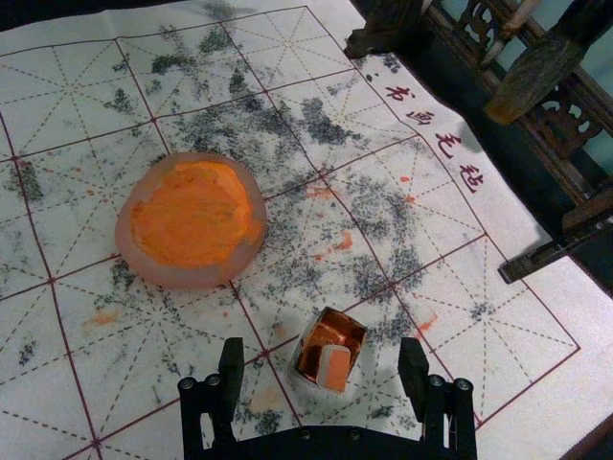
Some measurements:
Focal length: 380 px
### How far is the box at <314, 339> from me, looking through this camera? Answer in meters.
Roughly 0.196 m.

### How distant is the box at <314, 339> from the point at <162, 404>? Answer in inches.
Roughly 3.7 in.

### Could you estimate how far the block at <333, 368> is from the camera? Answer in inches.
Roughly 6.6 in.

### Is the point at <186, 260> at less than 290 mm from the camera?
Yes.

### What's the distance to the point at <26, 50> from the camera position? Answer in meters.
Roughly 0.306 m.

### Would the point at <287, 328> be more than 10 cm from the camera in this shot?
Yes.

